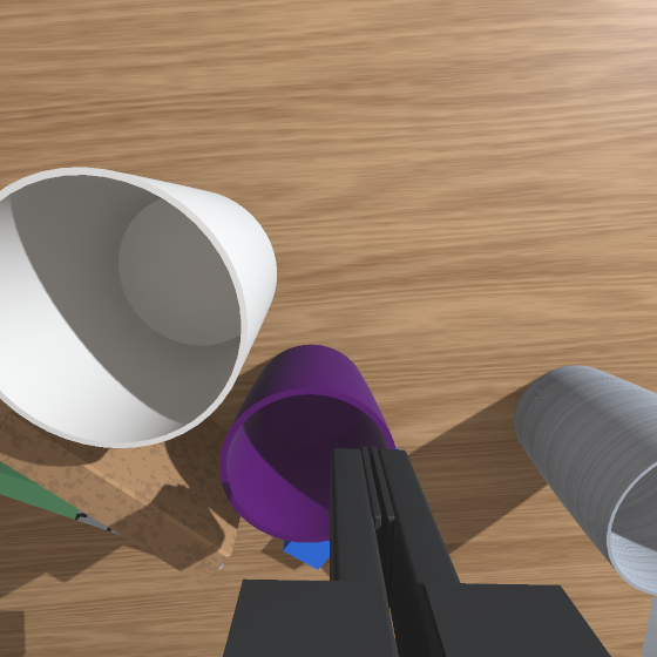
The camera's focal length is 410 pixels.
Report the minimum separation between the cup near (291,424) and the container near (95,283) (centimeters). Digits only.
1
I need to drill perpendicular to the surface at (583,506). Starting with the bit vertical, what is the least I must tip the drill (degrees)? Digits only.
89
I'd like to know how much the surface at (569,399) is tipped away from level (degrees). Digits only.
86
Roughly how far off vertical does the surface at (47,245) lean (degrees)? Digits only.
0
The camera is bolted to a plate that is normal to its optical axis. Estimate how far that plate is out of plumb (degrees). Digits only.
74
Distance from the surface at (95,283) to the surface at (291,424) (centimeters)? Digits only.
9
